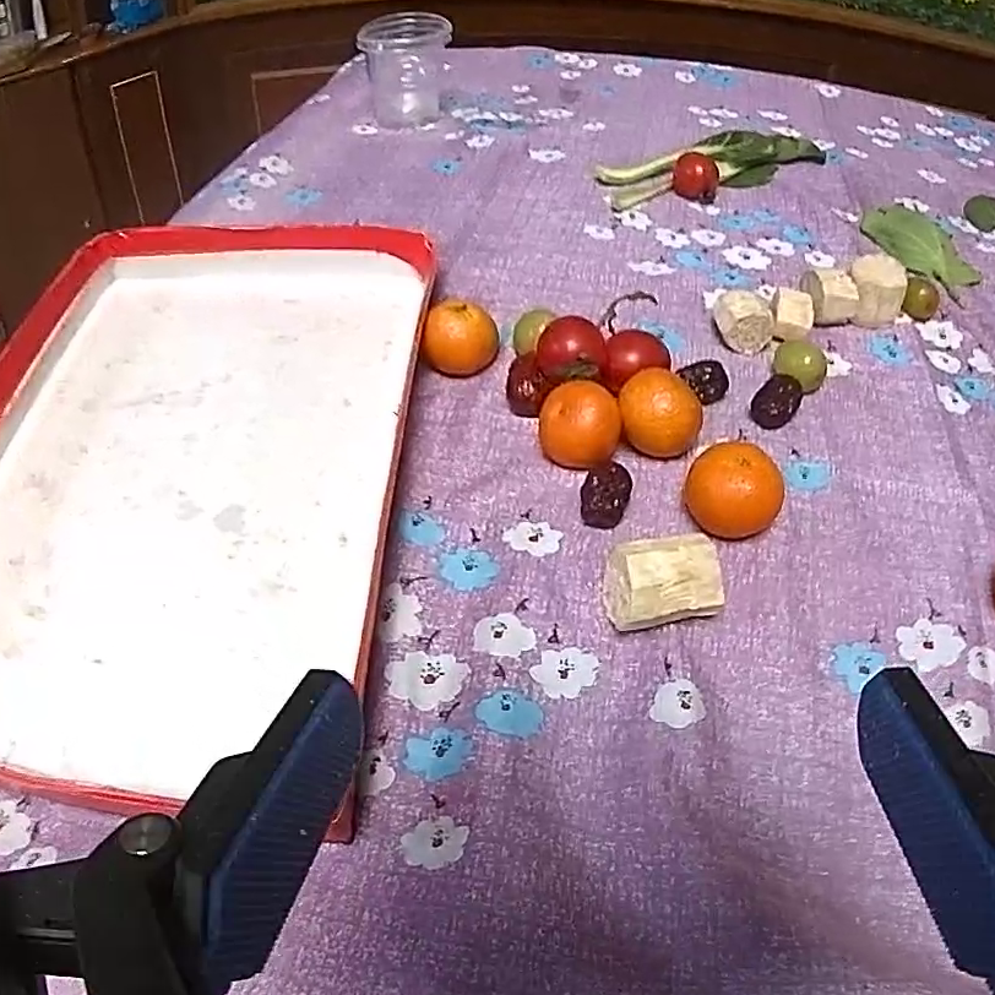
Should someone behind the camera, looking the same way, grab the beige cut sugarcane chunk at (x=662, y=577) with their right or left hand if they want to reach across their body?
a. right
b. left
b
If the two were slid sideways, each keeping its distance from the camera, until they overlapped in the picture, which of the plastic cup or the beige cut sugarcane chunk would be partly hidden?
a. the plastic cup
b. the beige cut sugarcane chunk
a
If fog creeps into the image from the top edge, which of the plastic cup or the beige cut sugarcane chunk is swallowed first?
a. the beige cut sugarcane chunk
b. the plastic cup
b
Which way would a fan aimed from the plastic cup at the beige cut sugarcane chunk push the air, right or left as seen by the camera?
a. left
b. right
b
